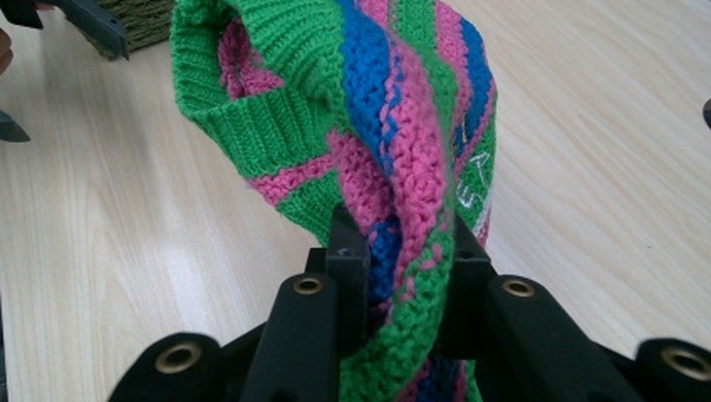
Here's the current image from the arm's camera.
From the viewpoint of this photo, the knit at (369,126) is 7.8 centimeters away.
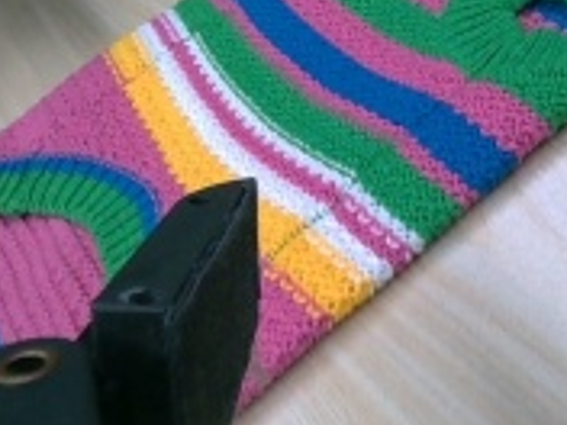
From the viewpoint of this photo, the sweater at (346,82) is 22.0 centimeters away.
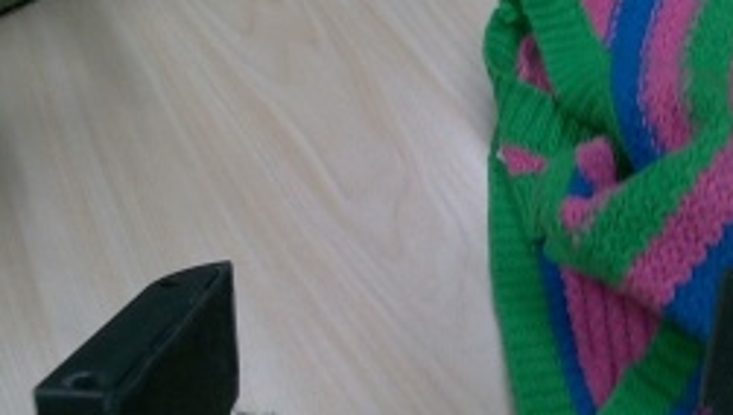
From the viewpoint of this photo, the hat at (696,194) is 17.7 centimeters away.
